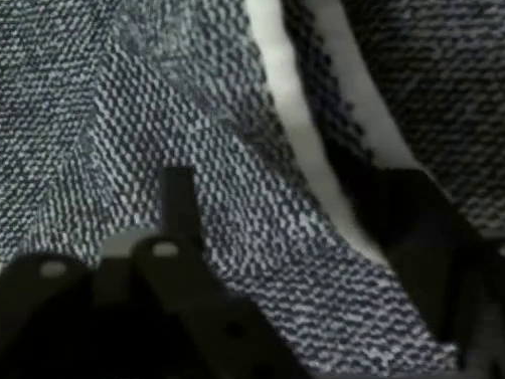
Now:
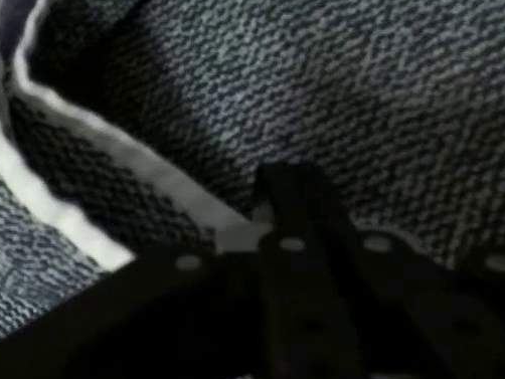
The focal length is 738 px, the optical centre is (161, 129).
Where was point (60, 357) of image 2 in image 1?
on the gripper
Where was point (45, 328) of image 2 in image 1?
on the gripper
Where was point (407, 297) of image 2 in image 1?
on the gripper
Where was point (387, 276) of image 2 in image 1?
on the gripper
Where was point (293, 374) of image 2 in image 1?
on the gripper
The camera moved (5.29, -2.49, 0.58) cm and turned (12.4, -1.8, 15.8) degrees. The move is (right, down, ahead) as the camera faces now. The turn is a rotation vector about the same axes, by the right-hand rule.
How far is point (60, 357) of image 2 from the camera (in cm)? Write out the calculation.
Same point in image 1: it moves with the camera, so can't triangulate
Depth ≈ 9.7 cm
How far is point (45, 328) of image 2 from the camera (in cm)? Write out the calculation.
Same point in image 1: it moves with the camera, so can't triangulate
Depth ≈ 10.4 cm
